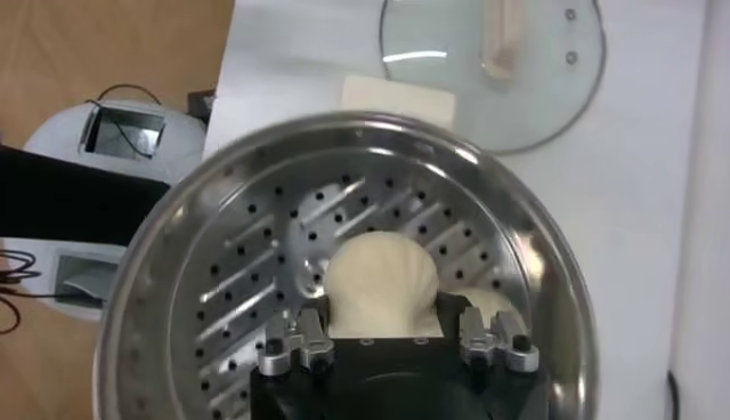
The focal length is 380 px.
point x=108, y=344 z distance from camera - 221 mm
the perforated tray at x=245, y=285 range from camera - 289 mm
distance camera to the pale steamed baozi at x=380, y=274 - 227 mm
